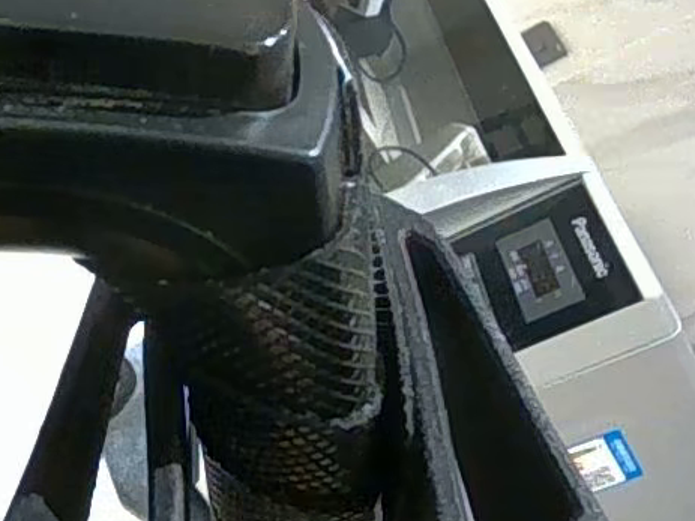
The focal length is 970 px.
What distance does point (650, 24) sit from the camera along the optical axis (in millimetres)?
1201

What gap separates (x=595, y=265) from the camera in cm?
48.8

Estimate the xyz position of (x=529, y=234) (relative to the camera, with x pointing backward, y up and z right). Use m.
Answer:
(-0.518, 0.012, 0.090)

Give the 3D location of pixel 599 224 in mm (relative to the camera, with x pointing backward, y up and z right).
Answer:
(-499, 17, 120)

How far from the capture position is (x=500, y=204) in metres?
0.540

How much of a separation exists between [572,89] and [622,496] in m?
0.712

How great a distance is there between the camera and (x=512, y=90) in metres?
0.589

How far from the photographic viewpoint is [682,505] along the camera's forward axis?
57.2 cm

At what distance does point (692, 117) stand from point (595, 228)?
24.75 inches

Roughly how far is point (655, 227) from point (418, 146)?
1.465ft

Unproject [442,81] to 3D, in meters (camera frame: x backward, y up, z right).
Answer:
(-0.647, 0.114, 0.058)

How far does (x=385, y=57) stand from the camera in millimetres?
715

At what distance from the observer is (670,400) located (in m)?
0.513

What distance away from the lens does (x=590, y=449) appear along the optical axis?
0.522 metres

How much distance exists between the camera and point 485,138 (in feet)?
1.904
